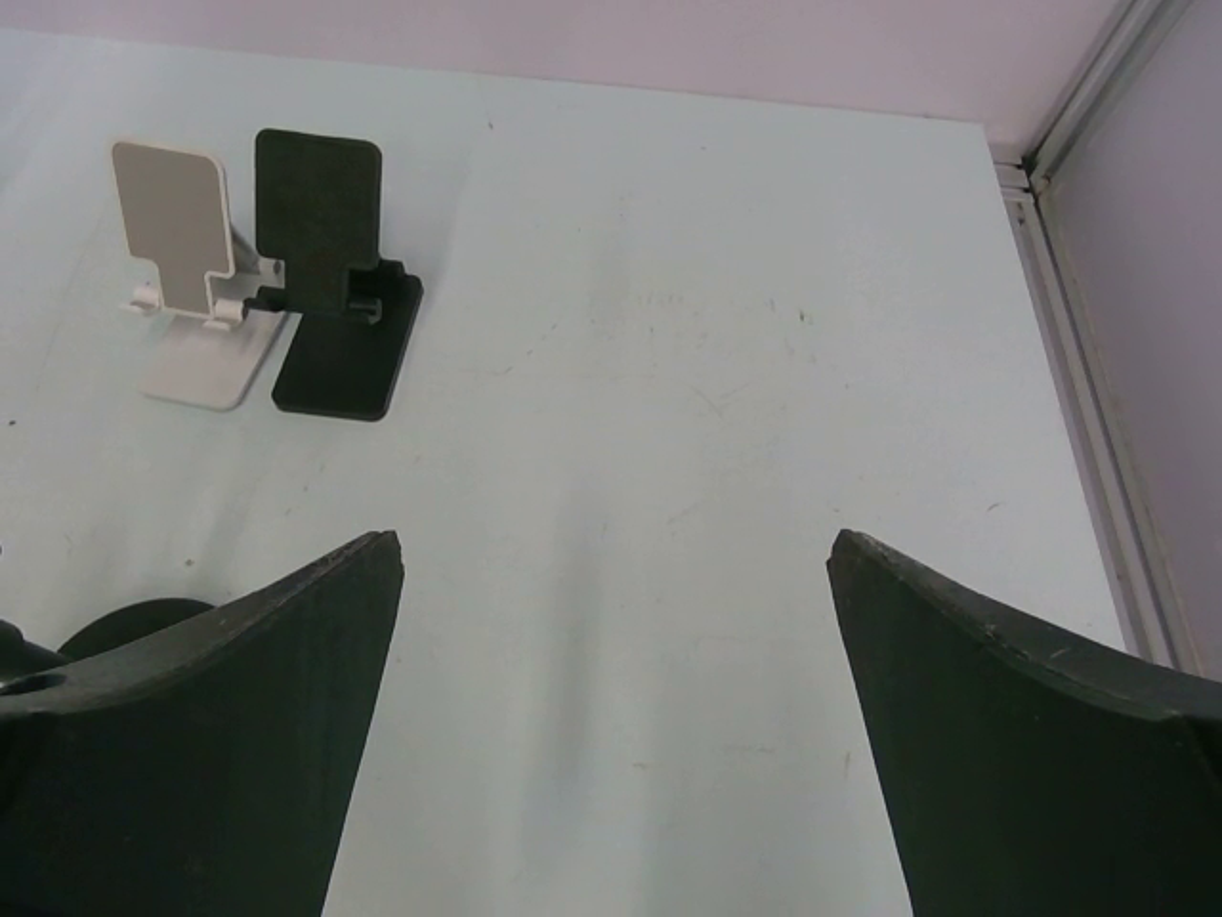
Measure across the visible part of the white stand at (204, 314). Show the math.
Physical span: about 14.3 cm
Edge pixels: (191, 153), (212, 408)
Span in the image = sqrt((212 - 191)^2 + (408 - 153)^2) = 256 px
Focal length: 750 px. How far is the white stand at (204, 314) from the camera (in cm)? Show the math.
Depth = focal length * physical span / span in the image = 750 * 14.3 / 256 = 41.9 cm
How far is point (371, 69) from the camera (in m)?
0.614
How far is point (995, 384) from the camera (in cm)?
48.9
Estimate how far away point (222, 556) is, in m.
0.404
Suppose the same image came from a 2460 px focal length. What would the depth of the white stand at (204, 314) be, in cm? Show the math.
Depth = focal length * physical span / span in the image = 2460 * 14.3 / 256 = 137.4 cm
